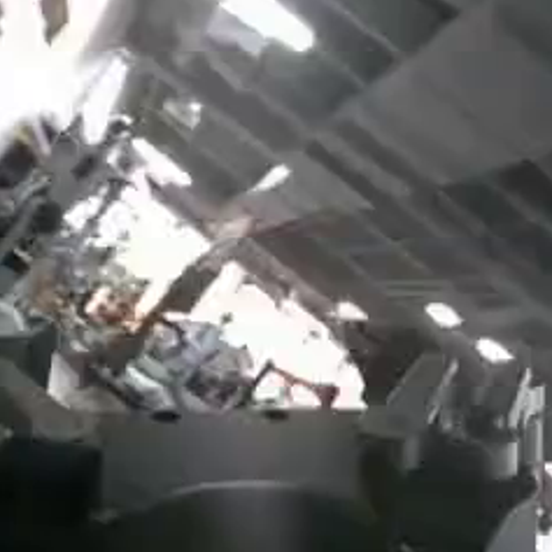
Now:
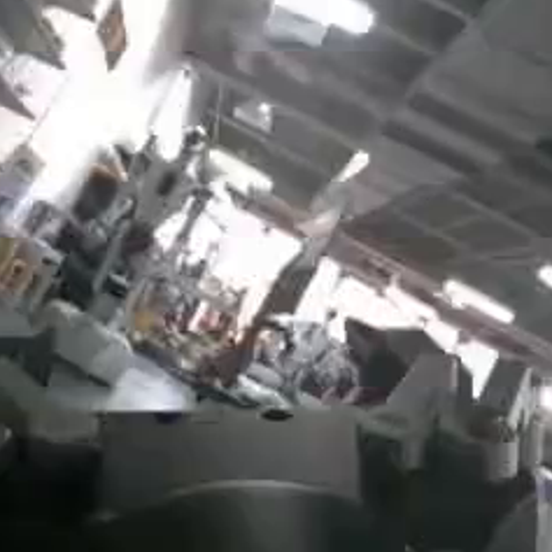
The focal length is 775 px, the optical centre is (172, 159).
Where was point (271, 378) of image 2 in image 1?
[158, 372]
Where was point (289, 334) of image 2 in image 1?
[182, 332]
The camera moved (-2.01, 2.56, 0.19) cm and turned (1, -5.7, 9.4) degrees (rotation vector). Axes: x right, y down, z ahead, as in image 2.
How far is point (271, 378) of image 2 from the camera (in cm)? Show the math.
Same point in image 1: (158, 372)
Lens distortion: small
With the camera's turn undone = (158, 372) rotated by (-1, 5.7, -9.4) degrees = (272, 381)
Shift in y = 381 - 378 = 3 px, too small to triangulate
Depth by eye: about 775.5 cm
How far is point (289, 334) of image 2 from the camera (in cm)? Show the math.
Same point in image 1: (182, 332)
Lens distortion: small
With the camera's turn undone = (182, 332) rotated by (-1, 5.7, -9.4) degrees = (289, 337)
Shift in y = 337 - 334 = 3 px, too small to triangulate
Depth by eye: about 782.0 cm
